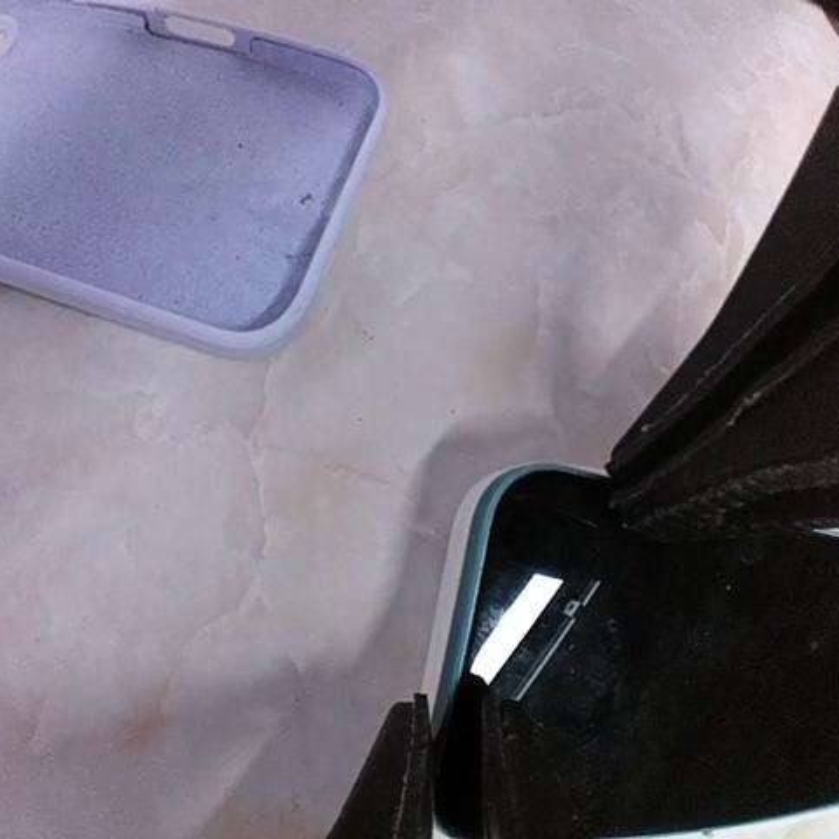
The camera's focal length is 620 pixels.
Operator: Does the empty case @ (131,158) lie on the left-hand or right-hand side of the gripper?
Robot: left
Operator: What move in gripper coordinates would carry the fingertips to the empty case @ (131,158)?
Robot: 6.6cm left, 8.8cm up, 5.9cm forward
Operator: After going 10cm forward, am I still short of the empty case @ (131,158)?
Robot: No
